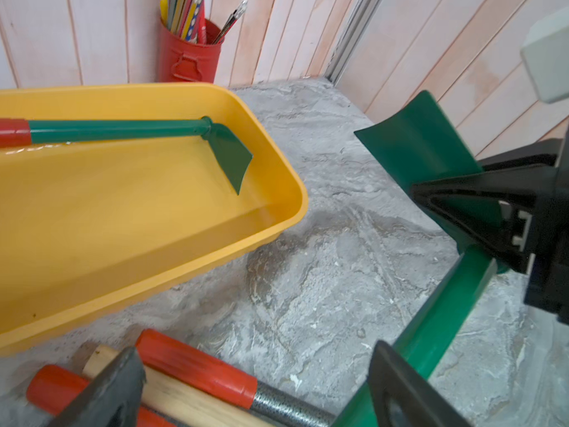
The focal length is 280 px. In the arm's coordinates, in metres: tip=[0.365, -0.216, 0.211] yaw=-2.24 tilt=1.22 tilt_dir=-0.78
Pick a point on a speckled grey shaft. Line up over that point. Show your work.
Speckled grey shaft: at (275, 404)
Spot straight below the gripper: (191, 418)
Offset right in the picture ≈ 0.070 m
Offset up in the picture ≈ 0.011 m
Picture right, in the arm's axes = (cos(yaw), sin(yaw)) = (cos(-2.24), sin(-2.24)) = (-0.620, -0.784)
Picture up, in the arm's axes = (-sin(yaw), cos(yaw)) = (0.784, -0.620)
Move = offset right × picture right + offset up × picture up = 0.070 × (-0.620, -0.784) + 0.011 × (0.784, -0.620) = (-0.035, -0.062) m
Goal = tip + move = (0.365, -0.216) + (-0.035, -0.062) = (0.330, -0.278) m
Distance to move = √((-0.035)² + (-0.062)²) = 0.071 m
Lined up before moving (within 0.02 m)? 0.071 ≥ 0.02, so no
